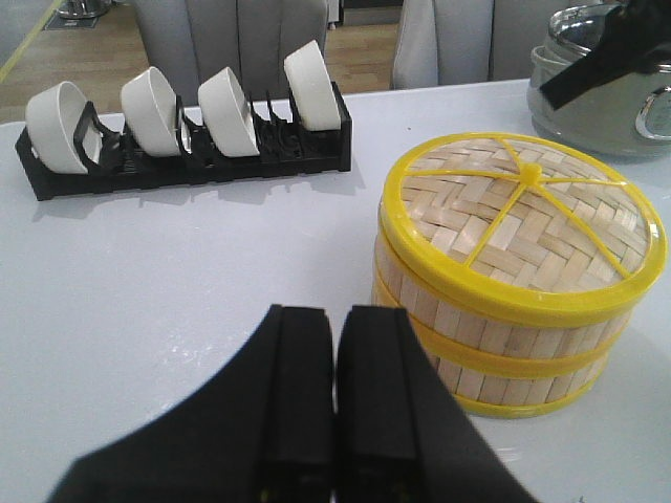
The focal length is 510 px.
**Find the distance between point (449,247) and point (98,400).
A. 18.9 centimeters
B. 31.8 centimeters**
B. 31.8 centimeters

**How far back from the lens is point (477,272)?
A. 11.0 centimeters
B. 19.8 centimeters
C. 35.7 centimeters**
C. 35.7 centimeters

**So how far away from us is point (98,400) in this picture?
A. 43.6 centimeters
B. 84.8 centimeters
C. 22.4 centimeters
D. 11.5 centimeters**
A. 43.6 centimeters

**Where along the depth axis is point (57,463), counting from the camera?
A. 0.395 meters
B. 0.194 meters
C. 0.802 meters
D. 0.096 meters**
A. 0.395 meters

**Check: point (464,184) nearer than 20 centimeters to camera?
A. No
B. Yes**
A. No

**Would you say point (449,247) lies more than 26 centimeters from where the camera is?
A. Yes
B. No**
A. Yes

